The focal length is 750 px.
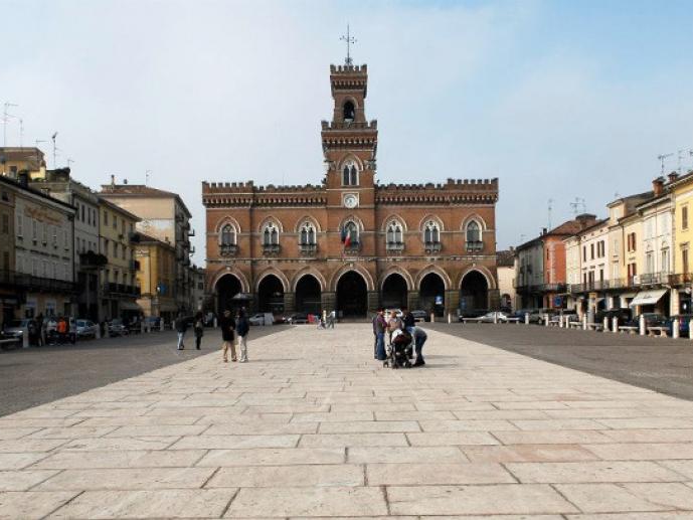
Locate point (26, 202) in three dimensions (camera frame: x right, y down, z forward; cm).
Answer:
(-2064, -370, 4860)

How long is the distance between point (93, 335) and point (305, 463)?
40.3 metres

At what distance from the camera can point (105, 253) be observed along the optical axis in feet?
209

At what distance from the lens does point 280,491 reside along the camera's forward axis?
6.65 metres

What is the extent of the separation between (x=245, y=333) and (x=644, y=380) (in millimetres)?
10947

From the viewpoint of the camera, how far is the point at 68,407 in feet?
40.5

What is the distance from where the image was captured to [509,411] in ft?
36.8

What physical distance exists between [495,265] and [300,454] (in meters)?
67.3

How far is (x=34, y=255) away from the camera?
49.6 meters

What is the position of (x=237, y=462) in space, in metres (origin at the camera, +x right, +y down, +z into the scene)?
(-1.13, 2.11, 7.87)

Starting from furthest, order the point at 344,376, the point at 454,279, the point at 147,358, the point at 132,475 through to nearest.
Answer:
the point at 454,279 → the point at 147,358 → the point at 344,376 → the point at 132,475

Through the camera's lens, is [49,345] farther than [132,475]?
Yes

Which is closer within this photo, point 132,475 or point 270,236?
point 132,475

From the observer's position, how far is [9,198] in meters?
46.3

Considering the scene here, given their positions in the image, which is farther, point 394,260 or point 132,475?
point 394,260

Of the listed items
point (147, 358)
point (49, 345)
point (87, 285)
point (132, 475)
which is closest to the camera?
point (132, 475)

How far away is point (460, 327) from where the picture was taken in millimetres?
53741

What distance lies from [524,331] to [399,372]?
96.0 ft

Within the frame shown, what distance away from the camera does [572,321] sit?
5404 centimetres

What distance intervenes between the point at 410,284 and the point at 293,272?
1156 centimetres

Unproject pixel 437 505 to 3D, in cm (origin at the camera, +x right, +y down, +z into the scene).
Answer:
(73, 199, 612)

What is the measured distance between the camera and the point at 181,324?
27.7 metres

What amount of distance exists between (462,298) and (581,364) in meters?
55.5
